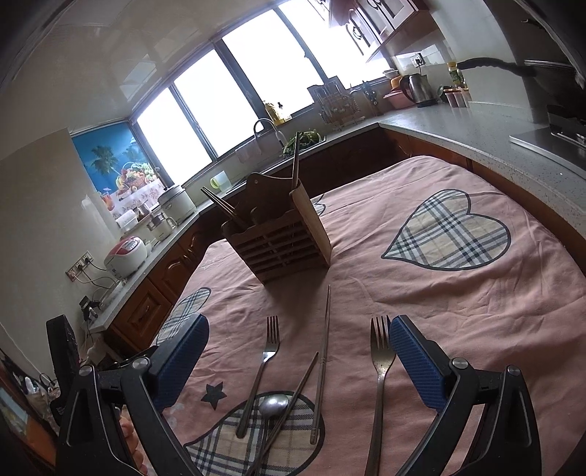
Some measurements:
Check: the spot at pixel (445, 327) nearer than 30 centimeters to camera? yes
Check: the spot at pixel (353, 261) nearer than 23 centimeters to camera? no
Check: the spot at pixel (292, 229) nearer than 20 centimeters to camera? no
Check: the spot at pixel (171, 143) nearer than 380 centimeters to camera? yes
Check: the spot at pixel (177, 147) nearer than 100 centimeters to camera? no
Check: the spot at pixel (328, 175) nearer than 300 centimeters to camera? yes
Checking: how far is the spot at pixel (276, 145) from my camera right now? about 176 centimeters
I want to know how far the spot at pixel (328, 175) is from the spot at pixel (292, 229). about 112 centimeters
